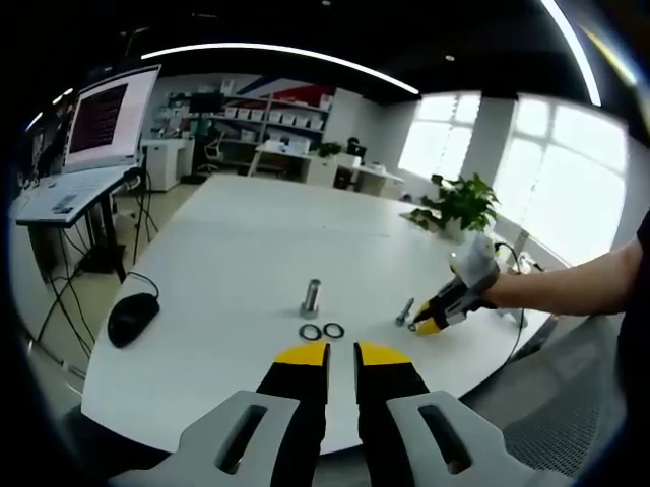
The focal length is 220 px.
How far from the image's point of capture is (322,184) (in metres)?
3.135

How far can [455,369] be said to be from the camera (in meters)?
0.292

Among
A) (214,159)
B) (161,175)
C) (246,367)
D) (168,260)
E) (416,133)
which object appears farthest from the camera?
(214,159)

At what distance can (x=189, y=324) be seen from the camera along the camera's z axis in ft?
0.817

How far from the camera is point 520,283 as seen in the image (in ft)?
0.827

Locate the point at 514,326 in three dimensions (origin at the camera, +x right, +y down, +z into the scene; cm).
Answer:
(51.5, 23.1, 43.8)

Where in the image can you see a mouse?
(132, 318)

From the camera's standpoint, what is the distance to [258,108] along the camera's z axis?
4231mm

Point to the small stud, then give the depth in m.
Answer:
(405,310), 0.364 m

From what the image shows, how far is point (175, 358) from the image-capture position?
193mm

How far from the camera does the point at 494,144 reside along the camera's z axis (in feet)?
6.589

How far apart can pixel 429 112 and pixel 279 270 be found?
432.6cm

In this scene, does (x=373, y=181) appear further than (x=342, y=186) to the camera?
No

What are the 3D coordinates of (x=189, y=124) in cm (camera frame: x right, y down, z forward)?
(-311.8, -258.1, 314.2)

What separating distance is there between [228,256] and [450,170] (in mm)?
3335

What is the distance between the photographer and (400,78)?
3515 millimetres

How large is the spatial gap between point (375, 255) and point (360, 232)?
0.464ft

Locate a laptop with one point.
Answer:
[91, 142]

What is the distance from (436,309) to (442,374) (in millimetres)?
121
